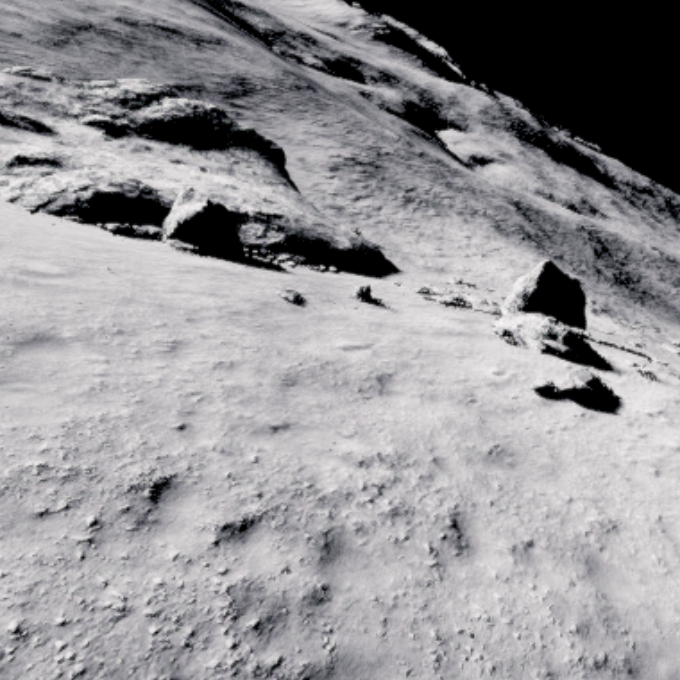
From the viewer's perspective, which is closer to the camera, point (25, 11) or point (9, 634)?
point (9, 634)

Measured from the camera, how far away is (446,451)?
1020 cm

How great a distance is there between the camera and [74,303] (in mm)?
11563

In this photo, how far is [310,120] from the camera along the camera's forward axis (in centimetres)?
7365

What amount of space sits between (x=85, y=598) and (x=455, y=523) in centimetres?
485

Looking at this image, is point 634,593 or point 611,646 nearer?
point 611,646

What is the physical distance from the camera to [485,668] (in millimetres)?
6510

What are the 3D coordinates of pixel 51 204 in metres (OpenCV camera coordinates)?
(-9.73, -4.72, 20.46)

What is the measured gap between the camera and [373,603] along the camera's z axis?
681cm

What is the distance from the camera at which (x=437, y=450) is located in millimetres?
10164

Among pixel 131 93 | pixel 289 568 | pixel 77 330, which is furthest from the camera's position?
pixel 131 93

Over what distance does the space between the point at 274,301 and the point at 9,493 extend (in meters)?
9.29

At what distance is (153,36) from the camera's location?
75024 mm

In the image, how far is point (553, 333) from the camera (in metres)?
16.1

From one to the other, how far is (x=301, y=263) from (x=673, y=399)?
1600cm

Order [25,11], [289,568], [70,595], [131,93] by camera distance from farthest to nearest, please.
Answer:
[25,11]
[131,93]
[289,568]
[70,595]

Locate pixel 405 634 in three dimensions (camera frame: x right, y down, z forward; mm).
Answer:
(765, 3219, 6586)

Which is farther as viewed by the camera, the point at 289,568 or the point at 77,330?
the point at 77,330

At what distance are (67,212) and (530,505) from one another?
59.3 ft

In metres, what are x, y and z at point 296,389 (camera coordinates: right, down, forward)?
(-0.74, 0.86, 10.78)

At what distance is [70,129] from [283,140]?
3187cm

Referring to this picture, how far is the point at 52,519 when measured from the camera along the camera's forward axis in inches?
256

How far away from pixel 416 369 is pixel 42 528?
8405 mm
